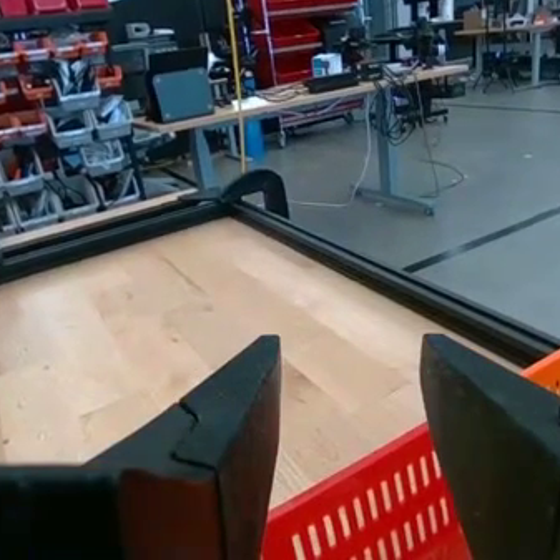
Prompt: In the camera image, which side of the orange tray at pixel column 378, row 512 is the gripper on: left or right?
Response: left

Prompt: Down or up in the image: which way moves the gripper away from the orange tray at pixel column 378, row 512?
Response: up

